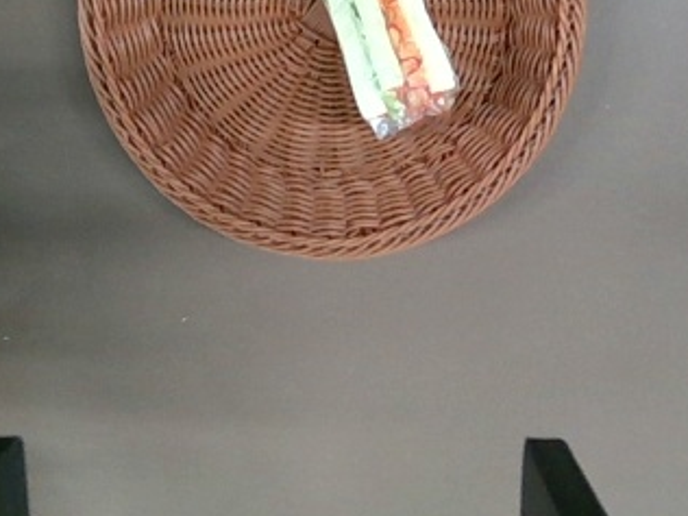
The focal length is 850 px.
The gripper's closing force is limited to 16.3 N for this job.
the depth at the spot at (x=25, y=227)?
59.7 centimetres
Of the basket at pixel (x=197, y=9) and the sandwich at pixel (x=377, y=9), which lies nearer to the camera?
the sandwich
Which sits in front relative to the camera, the spot at (x=527, y=9) or the spot at (x=77, y=451)?
the spot at (x=527, y=9)
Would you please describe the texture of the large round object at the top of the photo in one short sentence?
It has a woven, wicker-like texture.
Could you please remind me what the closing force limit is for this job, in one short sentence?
The closing force limit is 16.3 N.
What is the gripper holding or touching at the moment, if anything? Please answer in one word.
Nothing
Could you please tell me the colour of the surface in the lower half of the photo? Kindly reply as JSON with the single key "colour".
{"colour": "grey"}
